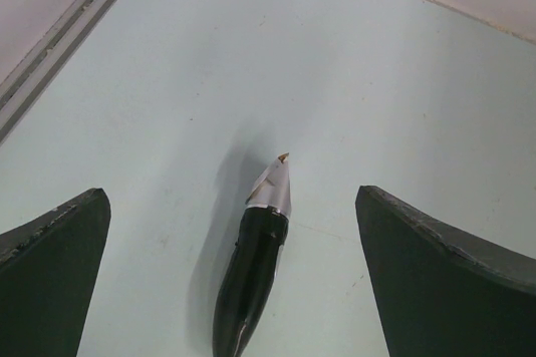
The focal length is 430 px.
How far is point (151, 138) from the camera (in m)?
0.42
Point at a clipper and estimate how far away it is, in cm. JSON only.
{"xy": [250, 289], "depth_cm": 33.1}
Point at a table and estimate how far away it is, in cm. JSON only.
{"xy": [460, 103], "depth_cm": 51.9}
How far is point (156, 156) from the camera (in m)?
0.41
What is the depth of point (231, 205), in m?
0.40
